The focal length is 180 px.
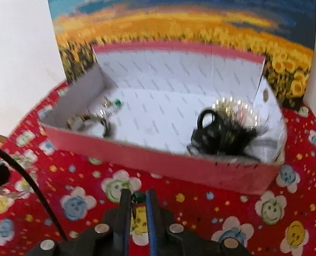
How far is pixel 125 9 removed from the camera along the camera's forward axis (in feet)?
0.837

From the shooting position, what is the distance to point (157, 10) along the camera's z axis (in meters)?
0.246

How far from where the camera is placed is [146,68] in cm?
29.2

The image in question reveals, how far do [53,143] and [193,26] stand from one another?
277 millimetres

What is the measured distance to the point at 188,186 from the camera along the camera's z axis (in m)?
0.175

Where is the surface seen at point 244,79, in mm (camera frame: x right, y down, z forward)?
(133, -76, 244)

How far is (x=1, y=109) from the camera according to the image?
0.716m

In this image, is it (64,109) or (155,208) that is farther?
(64,109)

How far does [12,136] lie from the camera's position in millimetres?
265

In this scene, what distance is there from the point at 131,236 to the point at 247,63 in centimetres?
26.0

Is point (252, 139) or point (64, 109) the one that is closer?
point (252, 139)

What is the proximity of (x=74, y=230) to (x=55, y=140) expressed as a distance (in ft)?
0.399

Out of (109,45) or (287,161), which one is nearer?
(287,161)

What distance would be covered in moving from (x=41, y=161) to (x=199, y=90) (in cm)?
27.3

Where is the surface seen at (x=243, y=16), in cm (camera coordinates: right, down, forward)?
(13.5, -17.3, 21.3)

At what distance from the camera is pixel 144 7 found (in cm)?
24.8

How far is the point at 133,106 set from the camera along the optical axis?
0.280 metres
